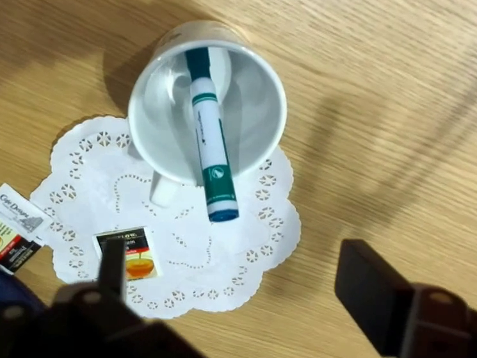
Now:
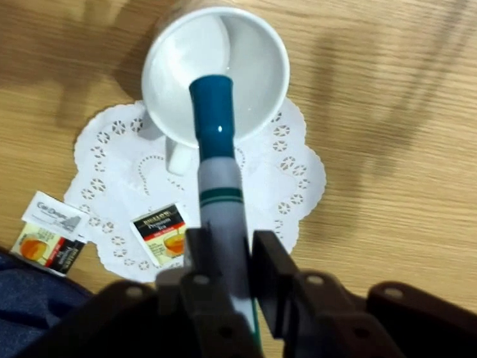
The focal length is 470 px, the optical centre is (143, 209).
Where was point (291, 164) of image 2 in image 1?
[269, 215]
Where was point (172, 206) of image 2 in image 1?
[140, 229]
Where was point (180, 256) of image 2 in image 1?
[135, 281]
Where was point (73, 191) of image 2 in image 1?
[41, 191]
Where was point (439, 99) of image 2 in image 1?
[428, 185]
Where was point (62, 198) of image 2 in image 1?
[28, 196]
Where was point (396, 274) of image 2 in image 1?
[345, 343]
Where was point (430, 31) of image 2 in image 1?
[435, 118]
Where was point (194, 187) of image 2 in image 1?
[166, 215]
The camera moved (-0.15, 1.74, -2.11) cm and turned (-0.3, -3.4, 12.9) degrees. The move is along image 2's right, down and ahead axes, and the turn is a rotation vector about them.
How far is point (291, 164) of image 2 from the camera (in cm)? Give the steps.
Match in image 1: (269, 215)
Lens distortion: small
Corrected for the turn = (269, 215) rotated by (0.3, 3.4, -12.9) degrees = (297, 181)
Disparity in y = 181 - 164 = 17 px
Pixels from centre = 181 - 209 = -28 px
Depth = (focal length · move down - pixels from centre · move ahead) / disparity = (470 · 1.74 - (-28) · (-2.11)) / 17 = (817.8 - 59.08) / 17 = 758.72 / 17 = 44.6 cm
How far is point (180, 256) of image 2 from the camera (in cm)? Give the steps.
Match in image 1: (135, 281)
Lens distortion: small
Corrected for the turn = (135, 281) rotated by (0.3, 3.4, -12.9) degrees = (179, 275)
Disparity in y = 275 - 256 = 19 px
Pixels from centre = 275 - 209 = 66 px
Depth = (focal length · move down - pixels from centre · move ahead) / disparity = (470 · 1.74 - 66 · (-2.11)) / 19 = (817.8 - (-139.26)) / 19 = 957.06 / 19 = 50.4 cm
